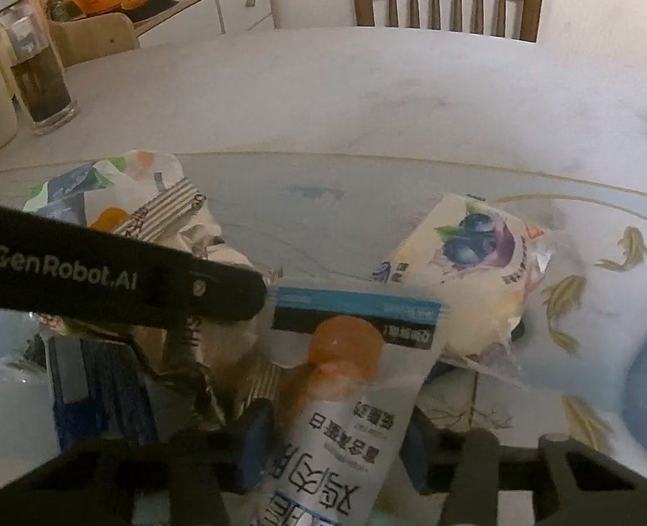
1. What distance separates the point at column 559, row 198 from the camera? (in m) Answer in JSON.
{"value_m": 0.249}
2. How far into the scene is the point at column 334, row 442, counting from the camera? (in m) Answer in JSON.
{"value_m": 0.113}
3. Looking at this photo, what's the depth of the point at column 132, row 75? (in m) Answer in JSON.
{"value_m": 0.500}
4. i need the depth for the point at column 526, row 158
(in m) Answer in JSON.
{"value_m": 0.282}
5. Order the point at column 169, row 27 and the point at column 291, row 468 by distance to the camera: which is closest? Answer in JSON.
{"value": "point at column 291, row 468"}
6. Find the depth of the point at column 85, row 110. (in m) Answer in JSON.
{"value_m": 0.444}
